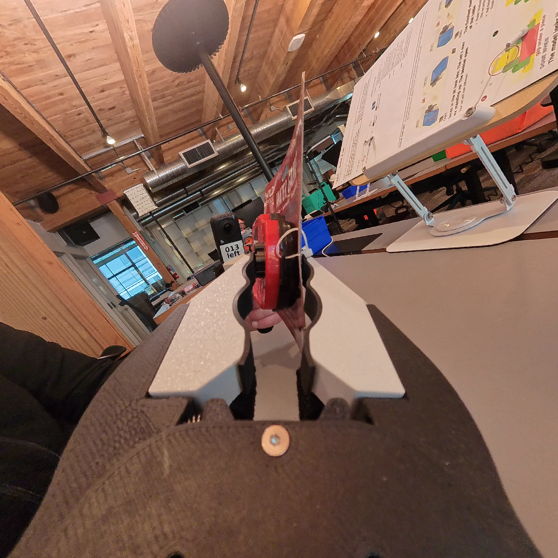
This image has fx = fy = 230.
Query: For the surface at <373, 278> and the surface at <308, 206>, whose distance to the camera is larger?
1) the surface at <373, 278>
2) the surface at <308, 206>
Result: 2) the surface at <308, 206>
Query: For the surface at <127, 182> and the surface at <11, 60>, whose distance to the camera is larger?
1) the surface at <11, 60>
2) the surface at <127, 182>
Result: 2) the surface at <127, 182>
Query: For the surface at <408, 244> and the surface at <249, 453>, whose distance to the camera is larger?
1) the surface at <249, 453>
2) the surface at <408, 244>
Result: 2) the surface at <408, 244>
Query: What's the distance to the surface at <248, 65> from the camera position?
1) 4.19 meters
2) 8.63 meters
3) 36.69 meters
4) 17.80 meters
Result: 1) 4.19 meters
